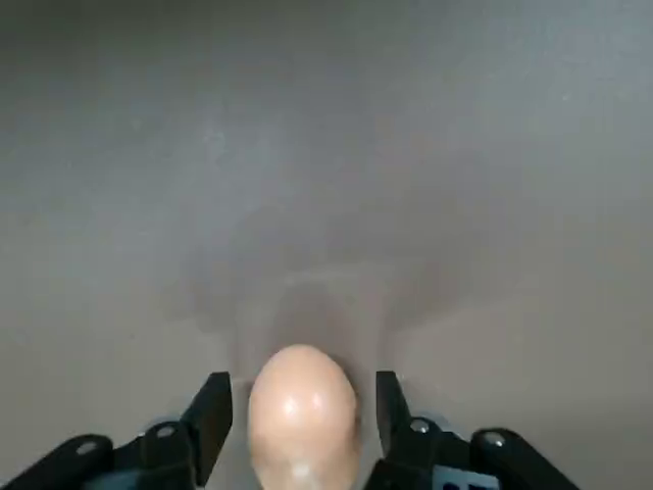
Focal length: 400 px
The table near column 306, row 204 — depth (inches)? Roughly is fine. Return JSON.
=> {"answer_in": 7}
From this vantage point, how far off is point column 100, row 305 (inches)? Roughly is fine. Return JSON.
=> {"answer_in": 7}
Depth to point column 324, row 36, please. Measure in inches. Roughly is fine. Return JSON.
=> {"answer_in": 7}
closest to cam between point column 518, row 291 and point column 289, row 475? Return JSON.
=> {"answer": "point column 289, row 475"}
Camera-to-point column 543, row 67 range (inches)? Roughly is fine. Return JSON.
=> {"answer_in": 7}
Could you work out the distance between point column 324, row 36 and the table near column 306, row 204 (inches)? Roughly is fine. Return JSON.
=> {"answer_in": 3}
